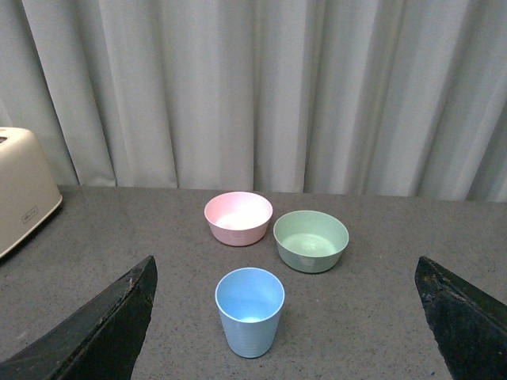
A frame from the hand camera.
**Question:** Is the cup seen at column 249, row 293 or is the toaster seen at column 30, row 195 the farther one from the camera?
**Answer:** The toaster is further.

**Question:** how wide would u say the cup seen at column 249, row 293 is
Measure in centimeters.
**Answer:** Roughly 6.4 cm.

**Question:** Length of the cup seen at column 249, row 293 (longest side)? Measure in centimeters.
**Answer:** About 10.2 cm.

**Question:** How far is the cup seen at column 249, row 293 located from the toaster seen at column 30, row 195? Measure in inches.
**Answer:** Roughly 17.1 in.

